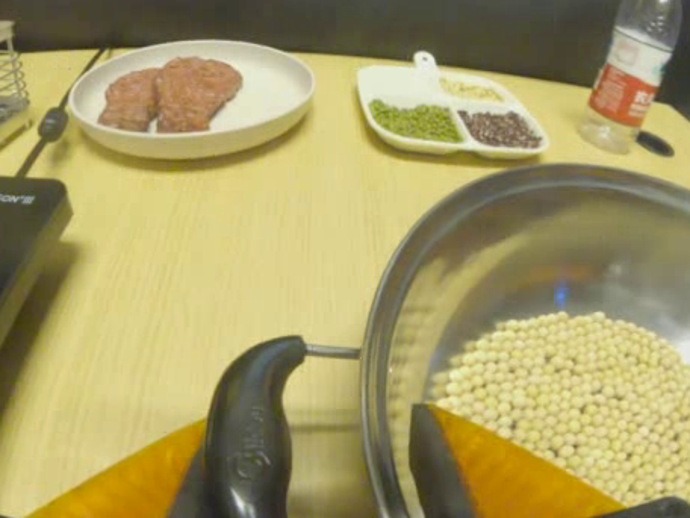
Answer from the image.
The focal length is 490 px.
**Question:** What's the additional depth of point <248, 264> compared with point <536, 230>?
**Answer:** Around 0.044 m.

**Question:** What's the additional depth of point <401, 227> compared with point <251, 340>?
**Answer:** Around 0.077 m.

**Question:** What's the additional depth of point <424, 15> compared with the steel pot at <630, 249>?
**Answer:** Around 0.237 m.

